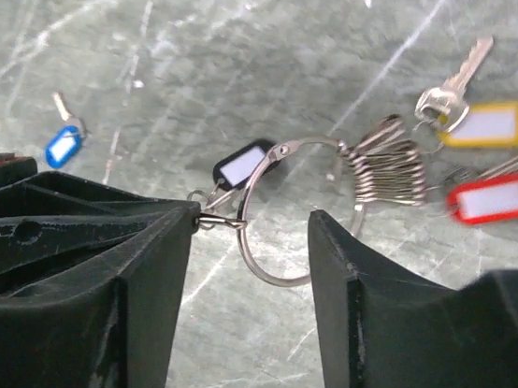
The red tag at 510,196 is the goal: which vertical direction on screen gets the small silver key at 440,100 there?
Down.
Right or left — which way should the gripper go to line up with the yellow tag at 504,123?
Right.
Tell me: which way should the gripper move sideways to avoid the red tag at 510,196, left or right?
Left.
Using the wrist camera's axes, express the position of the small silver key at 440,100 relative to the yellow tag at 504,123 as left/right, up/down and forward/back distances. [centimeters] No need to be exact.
Left: 3 cm, then up: 1 cm, then forward: 1 cm.
